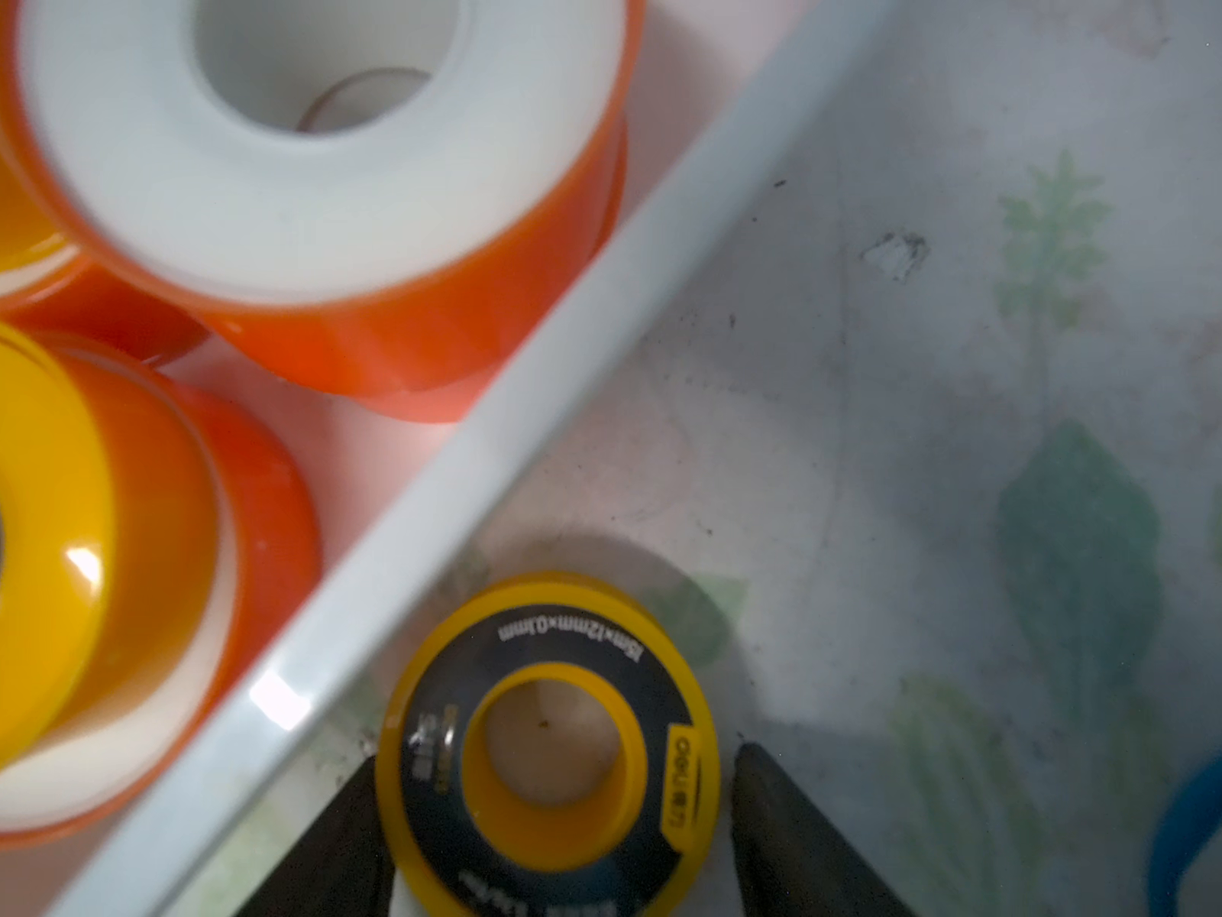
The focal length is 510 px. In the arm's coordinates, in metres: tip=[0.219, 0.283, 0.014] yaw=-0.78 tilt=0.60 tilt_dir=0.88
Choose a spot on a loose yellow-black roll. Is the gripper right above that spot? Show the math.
Loose yellow-black roll: pixel (571, 636)
Going straight down, the gripper lands at: (552, 765)
Offset right in the picture ≈ 0.004 m
Offset up in the picture ≈ 0.025 m
Picture right, in the arm's axes = (cos(yaw), sin(yaw)) = (cos(-0.78), sin(-0.78)) = (0.711, -0.703)
Picture up, in the arm's axes = (-sin(yaw), cos(yaw)) = (0.703, 0.711)
Move = offset right × picture right + offset up × picture up = 0.004 × (0.711, -0.703) + 0.025 × (0.703, 0.711) = (0.020, 0.015) m
New position = tip + move = (0.219, 0.283) + (0.020, 0.015) = (0.239, 0.298) m
Length of the move = √(0.020² + 0.015²) = 0.025 m
Lined up (within 0.02 m)? 0.025 ≥ 0.02, so no
